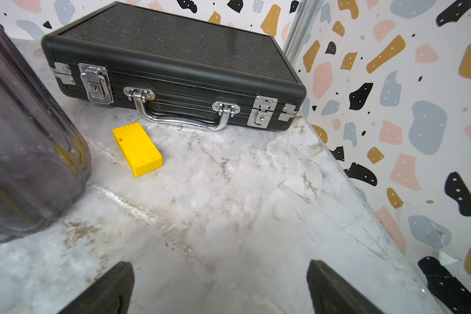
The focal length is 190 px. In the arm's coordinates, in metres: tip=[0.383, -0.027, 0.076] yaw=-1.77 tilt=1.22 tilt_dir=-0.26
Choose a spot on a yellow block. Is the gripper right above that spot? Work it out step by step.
Yellow block: pixel (143, 156)
Where the gripper would land: (208, 296)
Error right in the image ≈ -0.075 m
Error up in the image ≈ 0.104 m
Image right, in the arm's axes = (cos(yaw), sin(yaw)) = (cos(-1.77), sin(-1.77)) = (-0.198, -0.980)
Image up, in the arm's axes = (-sin(yaw), cos(yaw)) = (0.980, -0.198)
Move = error right × image right + error up × image up = -0.075 × (-0.198, -0.980) + 0.104 × (0.980, -0.198) = (0.117, 0.053) m
Target = tip + move = (0.383, -0.027) + (0.117, 0.053) = (0.500, 0.026) m
Length of the move = √(0.117² + 0.053²) = 0.128 m
Lined up (within 0.02 m)? 0.128 ≥ 0.02, so no
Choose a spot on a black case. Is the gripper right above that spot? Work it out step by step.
Black case: pixel (202, 63)
Where the gripper would land: (208, 296)
Error right in the image ≈ -0.028 m
Error up in the image ≈ 0.195 m
Image right, in the arm's axes = (cos(yaw), sin(yaw)) = (cos(-1.77), sin(-1.77)) = (-0.198, -0.980)
Image up, in the arm's axes = (-sin(yaw), cos(yaw)) = (0.980, -0.198)
Move = error right × image right + error up × image up = -0.028 × (-0.198, -0.980) + 0.195 × (0.980, -0.198) = (0.197, -0.011) m
Target = tip + move = (0.383, -0.027) + (0.197, -0.011) = (0.580, -0.038) m
Length of the move = √(0.197² + (-0.011)²) = 0.197 m
Lined up (within 0.02 m)? 0.197 ≥ 0.02, so no
